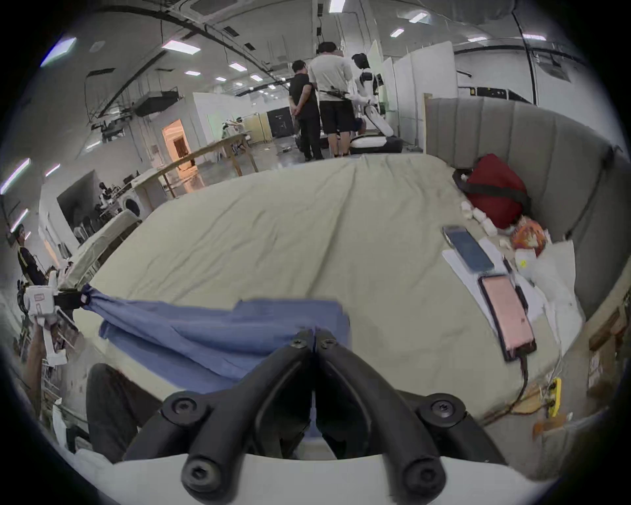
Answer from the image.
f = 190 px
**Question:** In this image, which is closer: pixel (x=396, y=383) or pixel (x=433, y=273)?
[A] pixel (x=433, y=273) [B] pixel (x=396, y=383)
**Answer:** [B]

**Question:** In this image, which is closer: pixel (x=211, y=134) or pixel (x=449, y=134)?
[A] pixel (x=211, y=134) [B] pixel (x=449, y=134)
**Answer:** [B]

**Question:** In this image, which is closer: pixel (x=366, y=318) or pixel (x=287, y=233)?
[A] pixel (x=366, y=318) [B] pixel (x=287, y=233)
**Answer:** [A]

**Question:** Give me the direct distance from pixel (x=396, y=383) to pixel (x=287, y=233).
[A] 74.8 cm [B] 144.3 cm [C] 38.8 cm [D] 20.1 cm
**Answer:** [C]

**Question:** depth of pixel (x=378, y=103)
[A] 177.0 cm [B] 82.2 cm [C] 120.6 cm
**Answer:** [A]

